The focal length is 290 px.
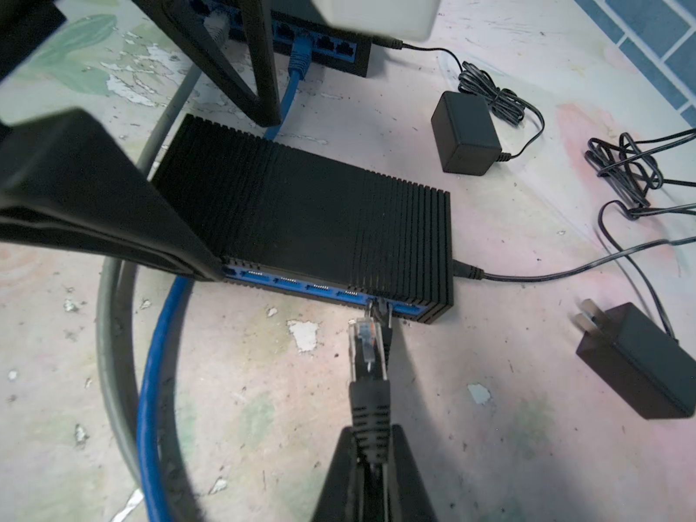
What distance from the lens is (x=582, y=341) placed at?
169 mm

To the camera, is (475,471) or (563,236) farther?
(563,236)

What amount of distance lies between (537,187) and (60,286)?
297mm

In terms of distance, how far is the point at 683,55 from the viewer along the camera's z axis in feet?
1.118

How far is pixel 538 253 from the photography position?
0.195m

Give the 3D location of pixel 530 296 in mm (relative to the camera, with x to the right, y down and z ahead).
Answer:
(116, 21, 178)

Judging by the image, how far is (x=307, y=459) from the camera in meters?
0.123

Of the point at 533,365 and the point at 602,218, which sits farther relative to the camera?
the point at 602,218

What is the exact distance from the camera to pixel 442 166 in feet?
0.691

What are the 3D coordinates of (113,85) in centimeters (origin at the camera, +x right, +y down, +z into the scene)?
(-14.2, -10.0, 19.5)

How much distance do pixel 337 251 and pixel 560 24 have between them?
0.453 meters

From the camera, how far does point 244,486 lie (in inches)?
4.59

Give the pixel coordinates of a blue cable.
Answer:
(156,361)

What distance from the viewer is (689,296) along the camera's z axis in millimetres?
203

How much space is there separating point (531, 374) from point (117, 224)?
19.0 centimetres

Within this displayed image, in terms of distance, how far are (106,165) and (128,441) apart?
0.098m

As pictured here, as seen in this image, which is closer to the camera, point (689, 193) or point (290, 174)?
point (290, 174)

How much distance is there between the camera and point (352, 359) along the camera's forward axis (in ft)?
0.325

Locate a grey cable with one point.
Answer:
[111,338]
